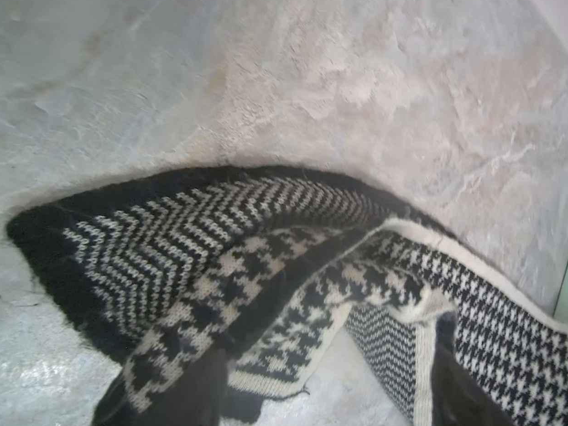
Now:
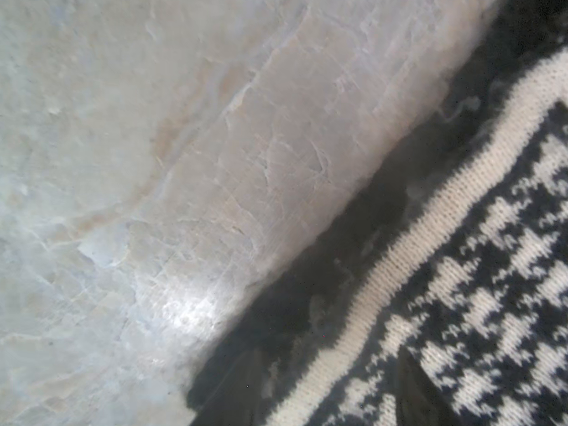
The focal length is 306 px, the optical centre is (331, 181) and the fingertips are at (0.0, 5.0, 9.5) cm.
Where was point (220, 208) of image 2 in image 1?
[130, 82]
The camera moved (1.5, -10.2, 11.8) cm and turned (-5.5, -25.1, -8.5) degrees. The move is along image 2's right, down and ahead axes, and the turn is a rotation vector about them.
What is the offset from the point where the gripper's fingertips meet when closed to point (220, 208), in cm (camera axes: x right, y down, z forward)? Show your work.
In image 1: (130, 82)
Lens distortion: small, but non-square pixels can throw off triangulation
Depth ≈ 10.8 cm
Right of the camera = (x − centre x) × depth / focal length = (220 − 331) × 10.8 / 306 = -3.9 cm
Down from the camera = (y − centre y) × depth / focal length = (208 − 181) × 10.8 / 306 = 1.0 cm
From the fingertips = (right, down, depth) − fingertips = (-3.9, 1.0, 10.8) − (0.0, 5.0, 9.5) = (-3.9, -4.0, 1.3) cm
Would closing now pinch that exact spot? no
